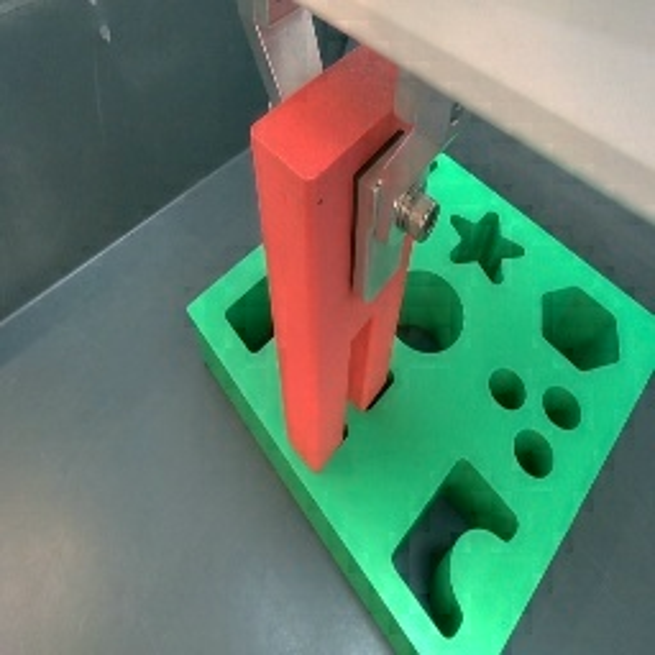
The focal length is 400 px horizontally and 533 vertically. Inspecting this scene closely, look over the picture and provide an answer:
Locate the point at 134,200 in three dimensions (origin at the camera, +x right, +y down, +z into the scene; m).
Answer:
(-0.170, -0.087, 0.363)

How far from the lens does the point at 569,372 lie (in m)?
0.25

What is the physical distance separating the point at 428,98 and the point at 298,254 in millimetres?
48

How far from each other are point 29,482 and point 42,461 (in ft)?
0.04

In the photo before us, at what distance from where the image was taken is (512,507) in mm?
212

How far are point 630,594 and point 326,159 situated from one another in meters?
0.27

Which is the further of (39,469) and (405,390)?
(39,469)

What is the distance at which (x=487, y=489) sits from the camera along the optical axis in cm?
22.1

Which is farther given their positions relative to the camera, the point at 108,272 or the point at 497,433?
the point at 108,272

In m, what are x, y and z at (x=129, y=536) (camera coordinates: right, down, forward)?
(-0.122, 0.100, 0.253)

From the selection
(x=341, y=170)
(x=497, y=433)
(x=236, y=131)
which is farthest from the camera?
(x=236, y=131)

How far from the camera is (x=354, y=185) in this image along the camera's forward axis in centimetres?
11.5

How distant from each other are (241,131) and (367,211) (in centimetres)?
33.6

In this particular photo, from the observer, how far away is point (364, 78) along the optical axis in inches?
4.58

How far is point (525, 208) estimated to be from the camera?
1.188ft

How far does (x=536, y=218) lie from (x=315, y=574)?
29.3 centimetres

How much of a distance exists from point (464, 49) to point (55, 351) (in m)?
0.34

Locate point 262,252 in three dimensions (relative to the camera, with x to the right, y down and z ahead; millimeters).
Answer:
(-42, -41, 291)

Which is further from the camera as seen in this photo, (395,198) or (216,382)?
(216,382)

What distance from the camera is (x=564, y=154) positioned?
0.214ft

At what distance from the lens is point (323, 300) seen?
135 millimetres

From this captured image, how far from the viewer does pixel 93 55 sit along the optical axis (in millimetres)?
296

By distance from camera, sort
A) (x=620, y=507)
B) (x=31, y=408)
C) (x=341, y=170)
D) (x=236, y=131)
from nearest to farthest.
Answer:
(x=341, y=170) < (x=620, y=507) < (x=31, y=408) < (x=236, y=131)
